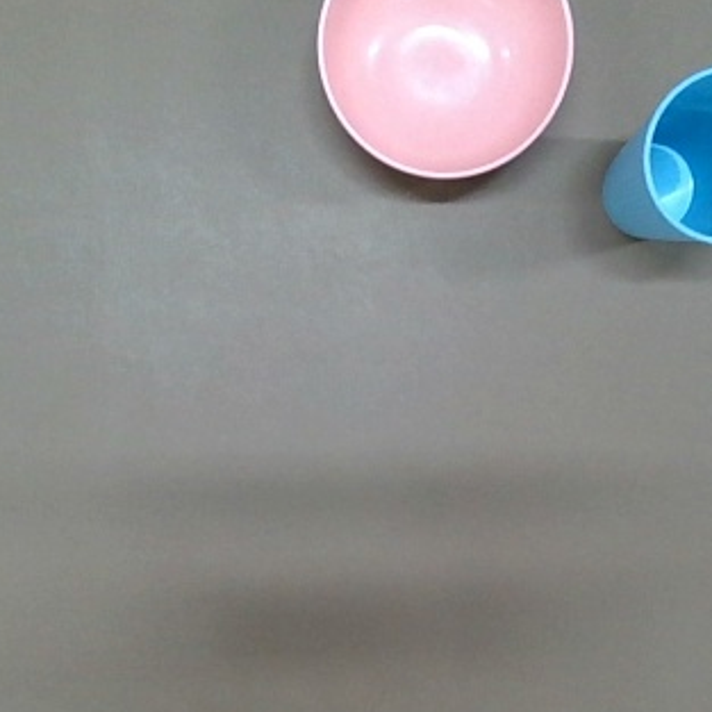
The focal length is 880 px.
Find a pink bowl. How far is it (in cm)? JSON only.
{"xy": [446, 32], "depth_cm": 50.0}
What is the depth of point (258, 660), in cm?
56.6
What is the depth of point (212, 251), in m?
0.528
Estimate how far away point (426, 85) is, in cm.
50.7
